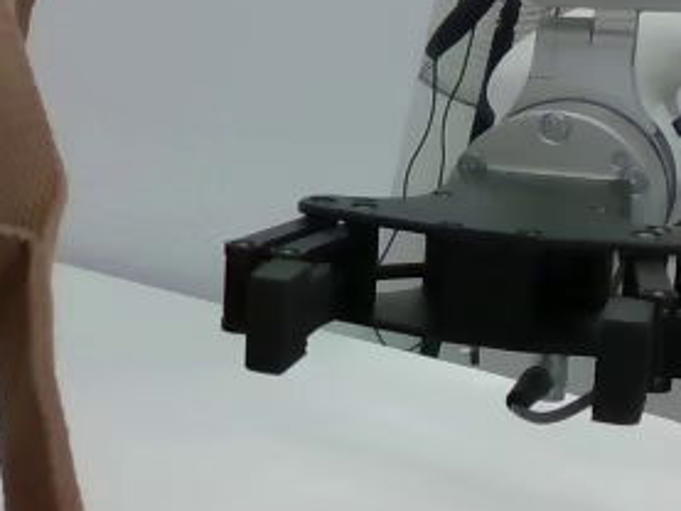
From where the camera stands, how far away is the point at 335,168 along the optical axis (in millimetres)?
845

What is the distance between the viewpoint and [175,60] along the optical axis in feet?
2.75

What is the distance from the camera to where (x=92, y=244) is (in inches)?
33.98

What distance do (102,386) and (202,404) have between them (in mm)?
46

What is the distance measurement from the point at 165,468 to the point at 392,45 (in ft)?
1.09

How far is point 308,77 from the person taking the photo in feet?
2.74

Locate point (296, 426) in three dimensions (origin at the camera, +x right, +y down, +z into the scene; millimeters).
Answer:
(-19, 75, 659)

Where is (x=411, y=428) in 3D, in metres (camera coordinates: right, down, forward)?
(0.032, 0.079, 0.689)

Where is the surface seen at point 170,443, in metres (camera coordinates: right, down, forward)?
(-0.069, 0.077, 0.613)

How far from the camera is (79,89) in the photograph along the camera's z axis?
2.782ft

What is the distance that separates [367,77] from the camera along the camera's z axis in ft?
2.74

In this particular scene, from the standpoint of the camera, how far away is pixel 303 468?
23.87 inches

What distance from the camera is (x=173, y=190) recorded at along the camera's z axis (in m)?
0.85

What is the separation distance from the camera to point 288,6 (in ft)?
2.72
